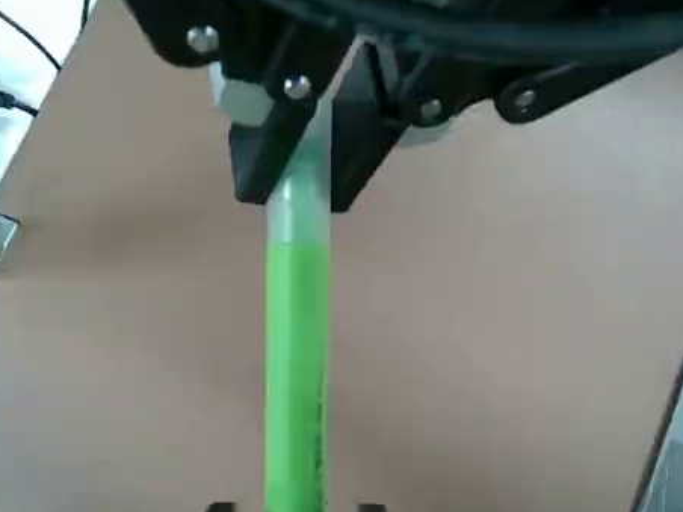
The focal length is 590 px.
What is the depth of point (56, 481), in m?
0.478
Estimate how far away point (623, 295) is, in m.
0.477
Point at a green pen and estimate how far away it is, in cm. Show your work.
Pixel: (299, 207)
Opposite edges: (267, 366), (327, 367)
Size in pixels = sqrt((327 - 267)^2 + (367 - 366)^2) = 60 px
Actual size ≈ 1.6 cm
Depth = focal length * actual size / size in pixels = 590 * 1.6 / 60 = 15.7 cm
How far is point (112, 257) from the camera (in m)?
0.502
